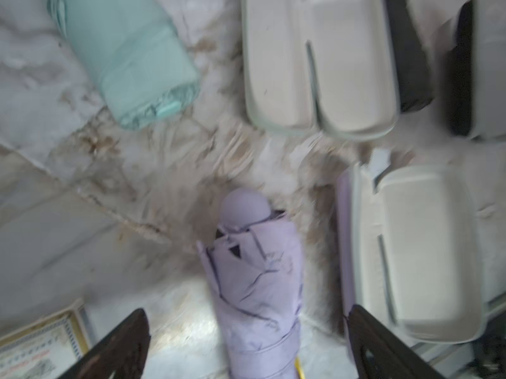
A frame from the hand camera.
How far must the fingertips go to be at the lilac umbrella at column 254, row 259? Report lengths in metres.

0.063

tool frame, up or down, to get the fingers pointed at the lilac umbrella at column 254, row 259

down

